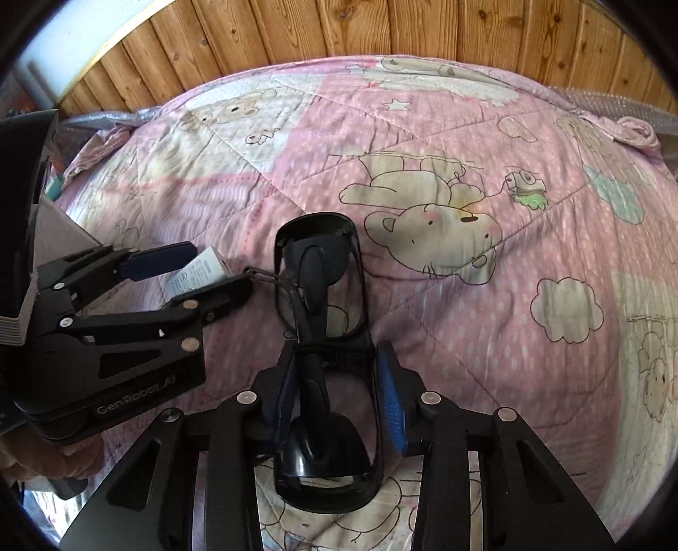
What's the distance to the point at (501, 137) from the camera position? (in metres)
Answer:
0.182
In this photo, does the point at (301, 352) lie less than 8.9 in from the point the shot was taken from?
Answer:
Yes.
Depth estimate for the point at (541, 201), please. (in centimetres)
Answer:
14.7
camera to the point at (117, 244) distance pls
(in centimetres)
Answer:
20.1
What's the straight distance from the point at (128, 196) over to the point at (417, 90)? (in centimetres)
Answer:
37.0
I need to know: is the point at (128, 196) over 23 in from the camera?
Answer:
No.
